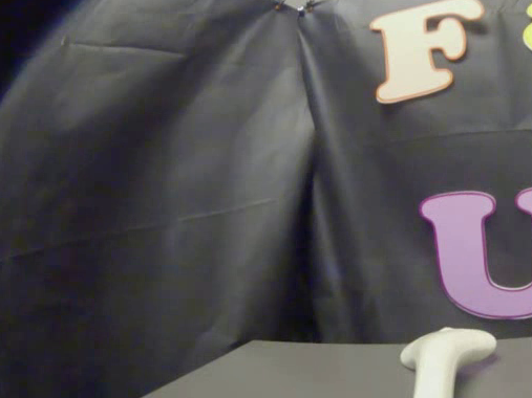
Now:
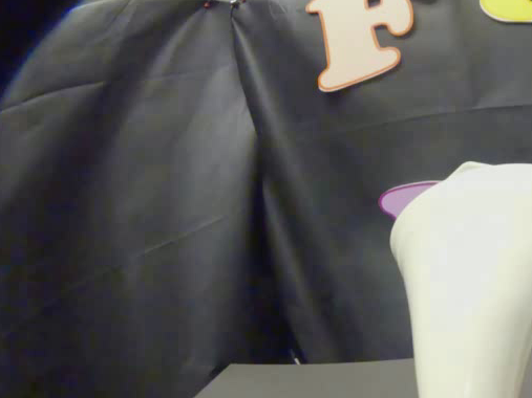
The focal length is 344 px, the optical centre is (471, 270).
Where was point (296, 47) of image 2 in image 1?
[358, 60]
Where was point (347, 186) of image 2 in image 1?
[391, 193]
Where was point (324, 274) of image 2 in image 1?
[359, 271]
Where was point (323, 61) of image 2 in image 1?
[382, 75]
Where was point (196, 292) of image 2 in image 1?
[233, 267]
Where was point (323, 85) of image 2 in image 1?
[381, 97]
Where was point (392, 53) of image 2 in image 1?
[446, 75]
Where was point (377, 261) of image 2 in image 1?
[409, 265]
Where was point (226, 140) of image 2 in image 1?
[285, 133]
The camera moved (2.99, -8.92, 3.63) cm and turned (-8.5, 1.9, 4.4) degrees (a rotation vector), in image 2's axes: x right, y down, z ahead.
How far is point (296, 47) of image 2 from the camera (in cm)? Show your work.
Match in image 1: (358, 60)
Lens distortion: too large to triangulate
Estimated depth ~ 45.4 cm
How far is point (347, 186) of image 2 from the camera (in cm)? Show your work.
Match in image 1: (391, 193)
Lens distortion: too large to triangulate
Estimated depth ~ 57.4 cm
